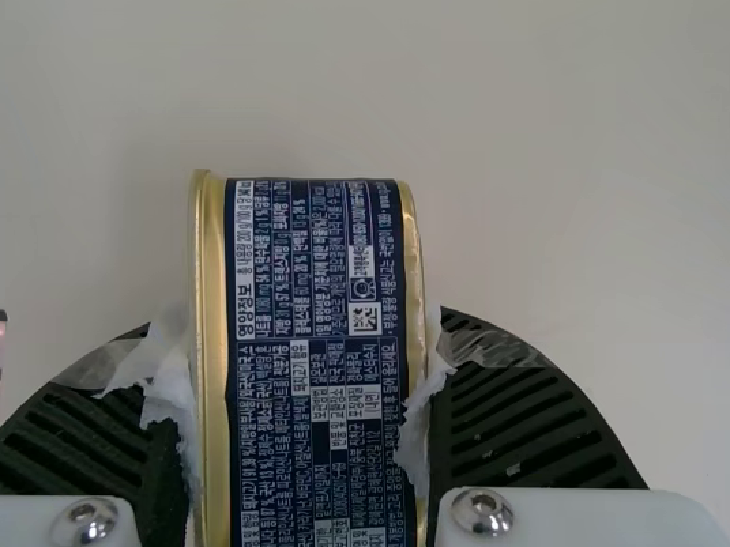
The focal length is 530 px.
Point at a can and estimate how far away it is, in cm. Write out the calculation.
Location: (309, 355)
Edge pixels: (195, 385), (416, 382)
Span in the image = √((416 - 195)² + (385 - 382)²) = 221 px
Physical span ≈ 4.2 cm
Depth = focal length · physical span / span in the image = 530 · 4.2 / 221 = 10.1 cm
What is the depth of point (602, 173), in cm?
21.7
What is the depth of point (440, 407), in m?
0.10
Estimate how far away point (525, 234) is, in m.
0.21
